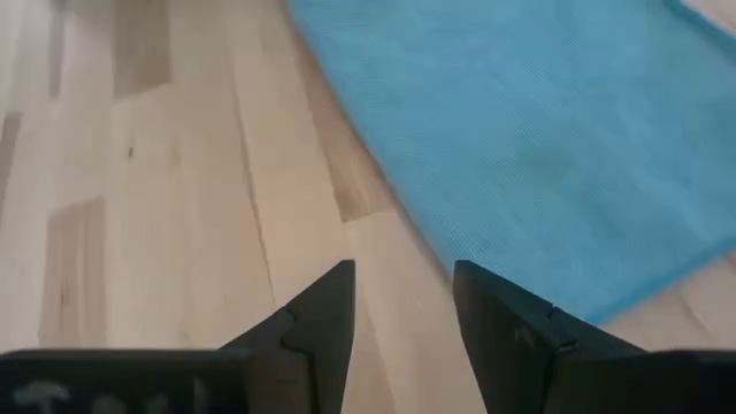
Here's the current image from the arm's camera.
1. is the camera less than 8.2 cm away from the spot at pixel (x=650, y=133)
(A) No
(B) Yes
A
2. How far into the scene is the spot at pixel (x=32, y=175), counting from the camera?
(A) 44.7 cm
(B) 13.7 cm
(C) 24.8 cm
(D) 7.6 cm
C
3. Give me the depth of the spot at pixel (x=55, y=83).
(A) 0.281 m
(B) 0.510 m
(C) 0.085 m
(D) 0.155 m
A
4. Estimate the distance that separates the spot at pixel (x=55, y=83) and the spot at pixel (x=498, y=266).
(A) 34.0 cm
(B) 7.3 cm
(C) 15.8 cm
A
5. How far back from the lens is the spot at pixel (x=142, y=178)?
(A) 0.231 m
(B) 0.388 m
A
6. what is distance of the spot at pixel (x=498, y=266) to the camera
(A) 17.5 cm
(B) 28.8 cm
A
